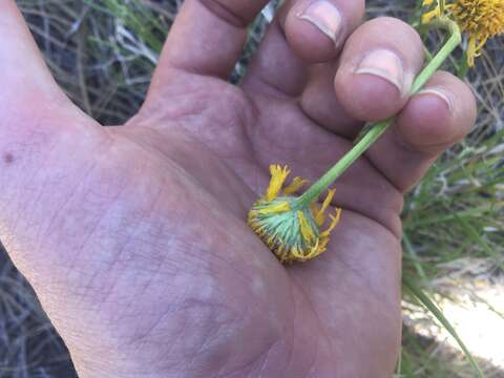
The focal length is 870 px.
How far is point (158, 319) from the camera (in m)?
0.175
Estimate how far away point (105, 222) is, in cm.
17.4
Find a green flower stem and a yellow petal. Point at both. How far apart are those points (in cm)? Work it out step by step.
Green flower stem: at (387, 122), depth ≈ 18.3 cm
Yellow petal: at (276, 181), depth ≈ 19.6 cm
Offset in the image plane ≈ 2.6 cm
Depth offset = 19.6 − 18.3 = 1.3 cm
Straight-line distance = √(offset in the image plane² + depth offset²) = √(2.6² + 1.3²) = 2.9 cm
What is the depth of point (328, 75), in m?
0.218
